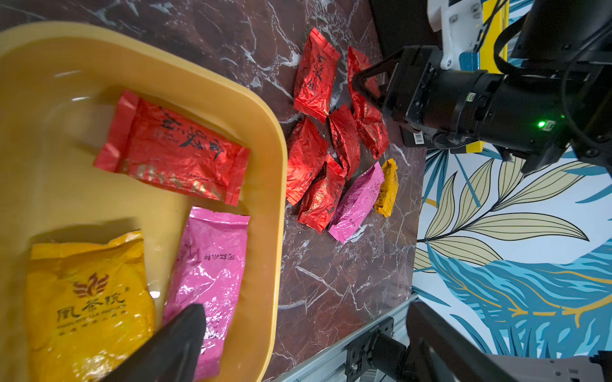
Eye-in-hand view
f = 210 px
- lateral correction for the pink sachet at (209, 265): left
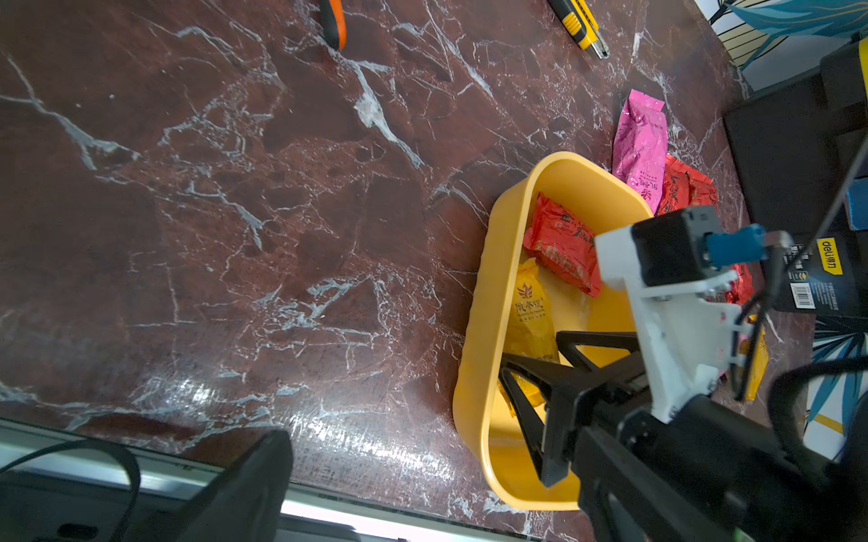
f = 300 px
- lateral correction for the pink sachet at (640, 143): right
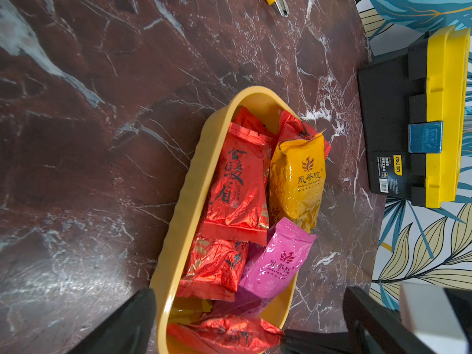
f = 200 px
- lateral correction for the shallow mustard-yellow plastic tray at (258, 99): right
